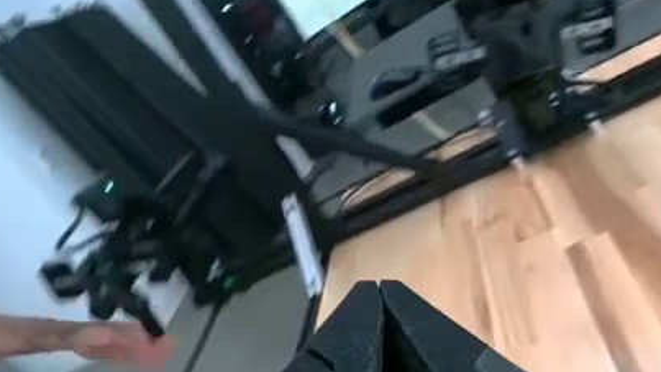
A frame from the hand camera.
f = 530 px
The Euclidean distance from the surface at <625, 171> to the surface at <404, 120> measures 0.587 meters.
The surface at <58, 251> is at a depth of 0.775 meters.
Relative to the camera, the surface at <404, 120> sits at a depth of 1.141 meters.
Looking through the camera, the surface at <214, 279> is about 0.930 meters away.
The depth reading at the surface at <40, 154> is 2.961 meters.
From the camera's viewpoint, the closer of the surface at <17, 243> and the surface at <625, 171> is the surface at <625, 171>.
